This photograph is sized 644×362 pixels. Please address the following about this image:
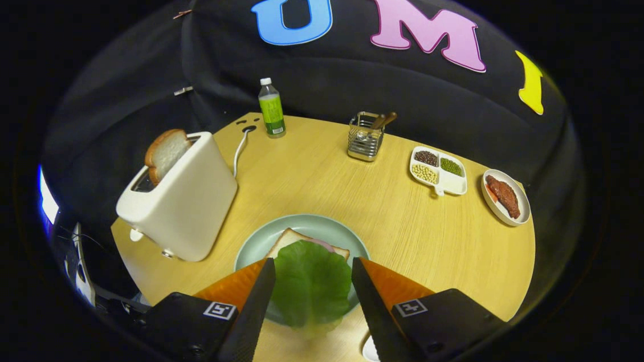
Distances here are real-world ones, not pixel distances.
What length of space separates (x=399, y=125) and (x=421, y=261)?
0.476 meters

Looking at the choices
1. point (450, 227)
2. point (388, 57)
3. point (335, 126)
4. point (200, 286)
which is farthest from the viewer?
point (335, 126)

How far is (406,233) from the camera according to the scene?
29.4 cm

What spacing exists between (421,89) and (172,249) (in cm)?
72.1

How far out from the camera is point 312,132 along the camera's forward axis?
1.838 feet

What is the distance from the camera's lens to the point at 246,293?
84 millimetres

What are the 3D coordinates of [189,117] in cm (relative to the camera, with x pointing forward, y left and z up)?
(77.5, 71.2, 40.8)

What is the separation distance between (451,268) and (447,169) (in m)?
0.273

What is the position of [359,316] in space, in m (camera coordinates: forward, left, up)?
(0.194, -0.056, -0.217)

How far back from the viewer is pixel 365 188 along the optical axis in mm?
379

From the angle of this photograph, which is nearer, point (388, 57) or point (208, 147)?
point (208, 147)

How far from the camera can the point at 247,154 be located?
1.615 ft

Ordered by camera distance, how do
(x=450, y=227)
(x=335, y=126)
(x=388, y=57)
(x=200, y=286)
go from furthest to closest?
(x=335, y=126)
(x=388, y=57)
(x=450, y=227)
(x=200, y=286)

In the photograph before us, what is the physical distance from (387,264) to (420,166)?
0.268m

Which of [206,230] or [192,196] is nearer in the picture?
[192,196]

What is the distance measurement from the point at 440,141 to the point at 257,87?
0.729m

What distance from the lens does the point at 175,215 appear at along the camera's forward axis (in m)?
0.203

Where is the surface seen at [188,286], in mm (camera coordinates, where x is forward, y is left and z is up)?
(215, 237, -212)

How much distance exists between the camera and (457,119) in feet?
1.435

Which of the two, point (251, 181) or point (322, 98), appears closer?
point (251, 181)

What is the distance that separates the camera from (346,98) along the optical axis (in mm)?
560

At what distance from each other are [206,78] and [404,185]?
995 mm

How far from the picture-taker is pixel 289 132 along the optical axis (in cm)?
56.6
